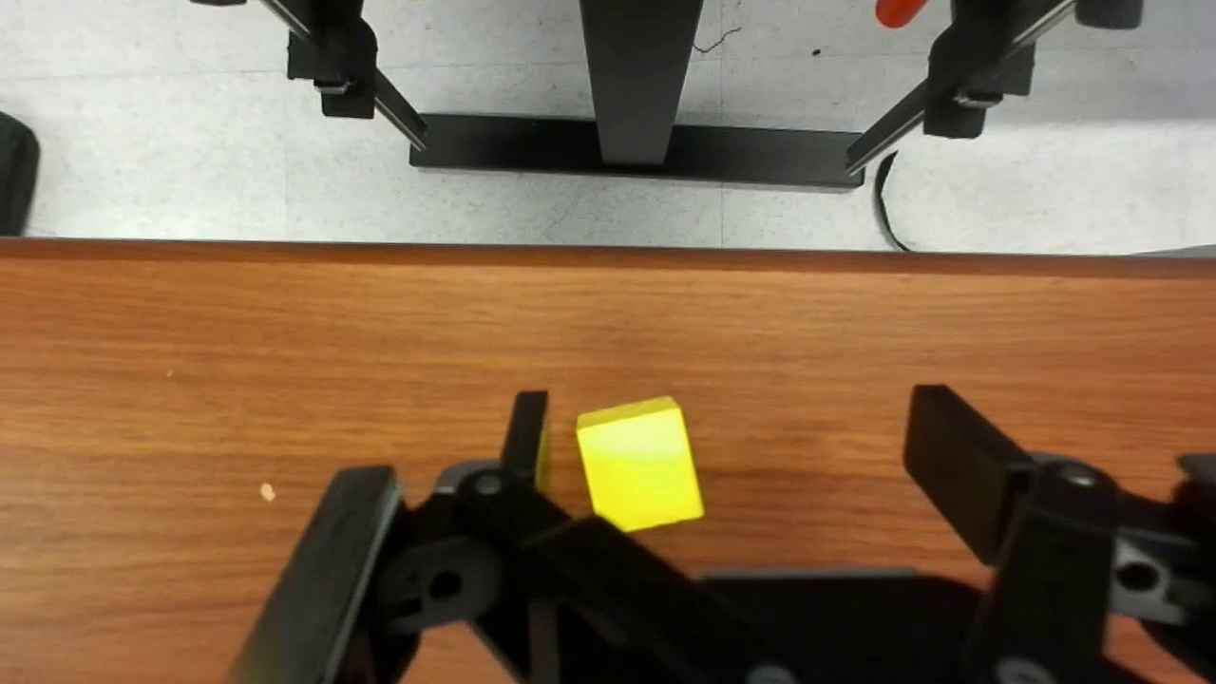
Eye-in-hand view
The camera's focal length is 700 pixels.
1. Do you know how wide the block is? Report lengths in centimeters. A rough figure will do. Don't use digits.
Three centimetres
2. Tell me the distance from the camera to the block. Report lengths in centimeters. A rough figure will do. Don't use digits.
Twenty-one centimetres
